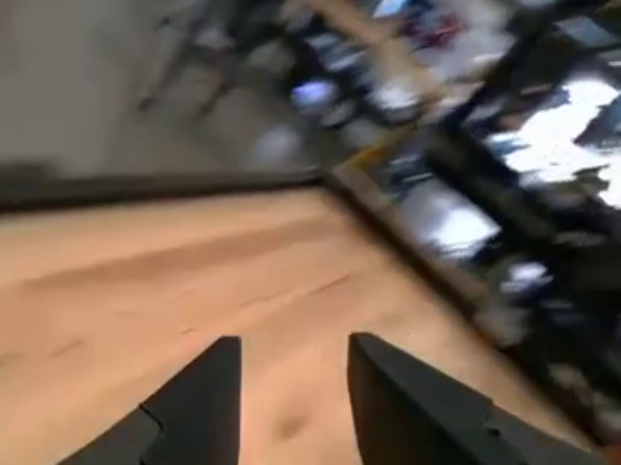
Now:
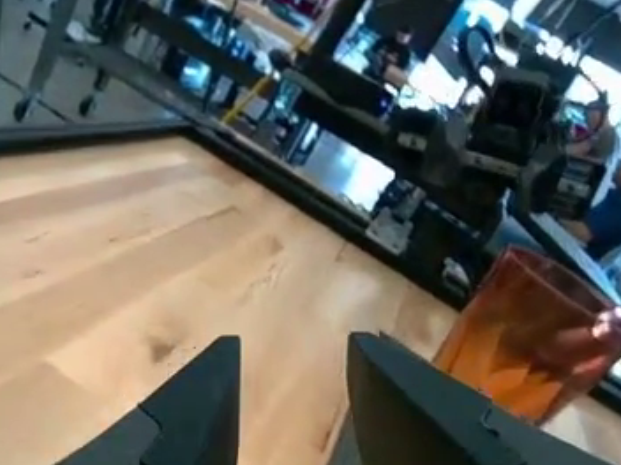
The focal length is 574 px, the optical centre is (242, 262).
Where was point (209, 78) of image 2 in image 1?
[327, 100]
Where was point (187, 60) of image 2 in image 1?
[309, 79]
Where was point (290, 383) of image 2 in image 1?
out of view
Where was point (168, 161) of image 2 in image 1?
[301, 215]
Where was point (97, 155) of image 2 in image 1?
[240, 204]
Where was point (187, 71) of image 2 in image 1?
[307, 91]
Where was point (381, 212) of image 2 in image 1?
[496, 293]
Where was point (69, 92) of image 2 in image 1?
[192, 94]
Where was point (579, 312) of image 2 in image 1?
out of view
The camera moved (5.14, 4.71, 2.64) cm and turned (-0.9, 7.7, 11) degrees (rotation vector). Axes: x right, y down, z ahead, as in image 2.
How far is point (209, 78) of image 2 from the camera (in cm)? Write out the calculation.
Same point in image 1: (327, 100)
Lens distortion: small
With the camera's turn undone = (327, 100) rotated by (0.9, -7.7, -11) degrees = (217, 86)
Parallax in x = 217 - 209 = 8 px, too small to triangulate
Depth by eye ≈ 376.4 cm
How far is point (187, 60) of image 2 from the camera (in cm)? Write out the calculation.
Same point in image 1: (309, 79)
Lens distortion: small
With the camera's turn undone = (309, 79) rotated by (0.9, -7.7, -11) degrees = (195, 67)
Parallax in x = 195 - 187 = 8 px, too small to triangulate
Depth by eye ≈ 380.1 cm
